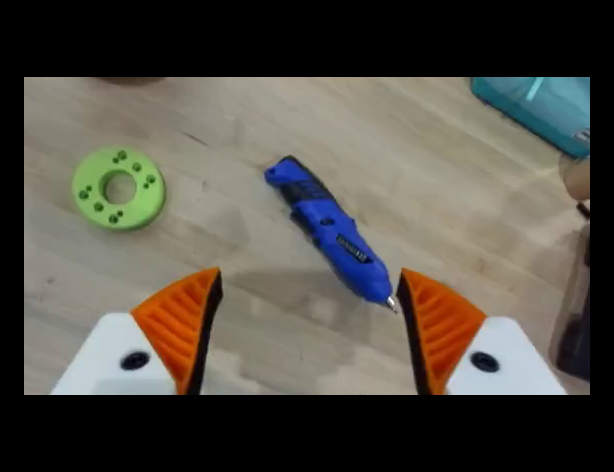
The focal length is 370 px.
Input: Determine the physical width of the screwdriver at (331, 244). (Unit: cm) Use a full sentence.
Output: The real-world width of the screwdriver at (331, 244) is close to 5 cm.
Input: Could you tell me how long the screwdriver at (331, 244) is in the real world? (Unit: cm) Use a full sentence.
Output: The overall length of the screwdriver at (331, 244) works out to 23 cm.
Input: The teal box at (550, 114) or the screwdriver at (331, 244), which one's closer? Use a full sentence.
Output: Between the screwdriver at (331, 244) and the teal box at (550, 114), the one more in the foreground is the screwdriver.
